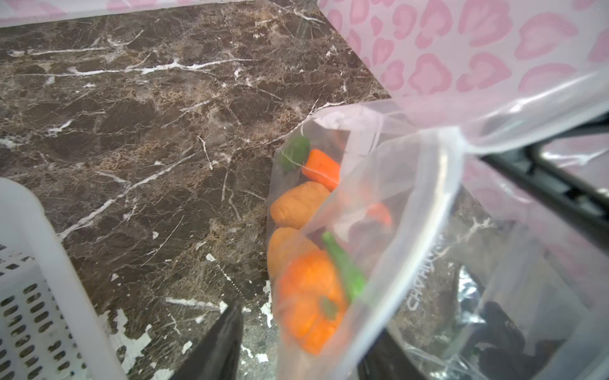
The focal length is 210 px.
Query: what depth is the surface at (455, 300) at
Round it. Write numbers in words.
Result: thirty-four centimetres
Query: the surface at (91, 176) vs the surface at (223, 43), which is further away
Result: the surface at (223, 43)
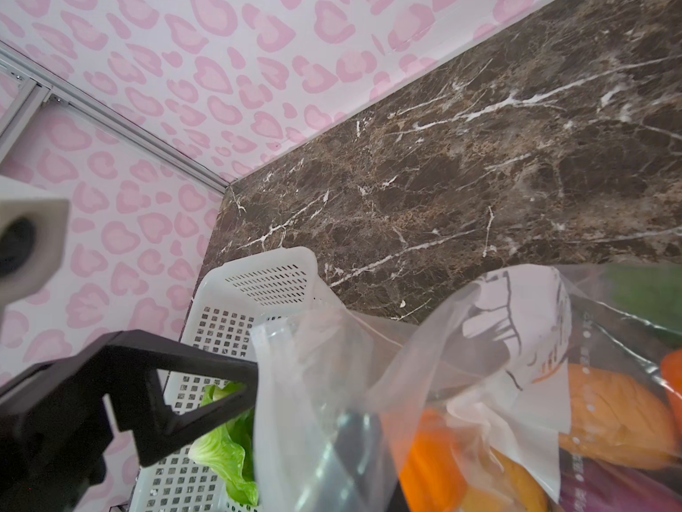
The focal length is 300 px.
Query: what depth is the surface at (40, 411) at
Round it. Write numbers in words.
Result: eleven centimetres
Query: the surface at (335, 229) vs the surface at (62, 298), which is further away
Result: the surface at (62, 298)
